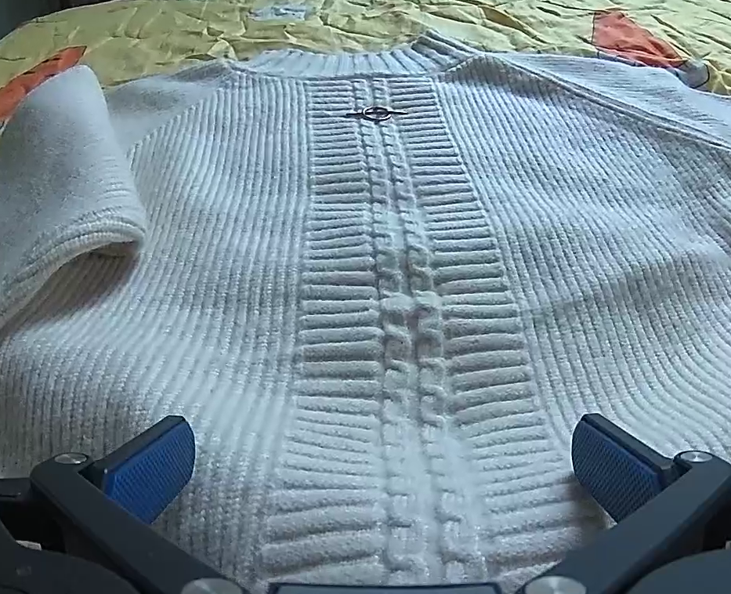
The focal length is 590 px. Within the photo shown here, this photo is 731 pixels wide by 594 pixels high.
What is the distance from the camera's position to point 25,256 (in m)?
0.22

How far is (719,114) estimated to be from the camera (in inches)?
13.94

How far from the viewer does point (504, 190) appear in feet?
0.99

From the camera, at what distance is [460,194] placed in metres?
0.30

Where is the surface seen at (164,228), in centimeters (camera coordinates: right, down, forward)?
(-10.3, -3.5, 28.7)

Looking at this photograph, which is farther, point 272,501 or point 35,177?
point 35,177

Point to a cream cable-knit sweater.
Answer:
(415, 246)

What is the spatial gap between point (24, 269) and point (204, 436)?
116 mm

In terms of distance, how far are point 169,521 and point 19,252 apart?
0.15 m

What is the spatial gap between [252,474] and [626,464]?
9.7cm

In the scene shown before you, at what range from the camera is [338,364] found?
21.8 cm

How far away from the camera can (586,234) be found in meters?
0.26

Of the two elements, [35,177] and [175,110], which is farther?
[175,110]

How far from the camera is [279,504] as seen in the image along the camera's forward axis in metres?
0.14

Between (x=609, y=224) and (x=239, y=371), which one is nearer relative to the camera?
(x=239, y=371)

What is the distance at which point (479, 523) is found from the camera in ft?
0.46

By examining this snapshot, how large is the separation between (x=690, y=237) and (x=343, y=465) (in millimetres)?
215

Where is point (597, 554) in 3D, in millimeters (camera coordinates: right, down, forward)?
(30, 34, 67)
